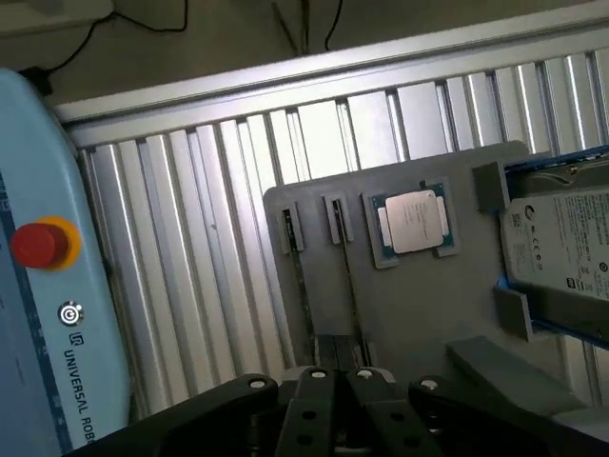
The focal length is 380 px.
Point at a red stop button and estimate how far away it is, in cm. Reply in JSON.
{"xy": [39, 245], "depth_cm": 23.1}
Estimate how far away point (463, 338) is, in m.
0.29
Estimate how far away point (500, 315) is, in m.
0.28
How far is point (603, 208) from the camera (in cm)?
18.4
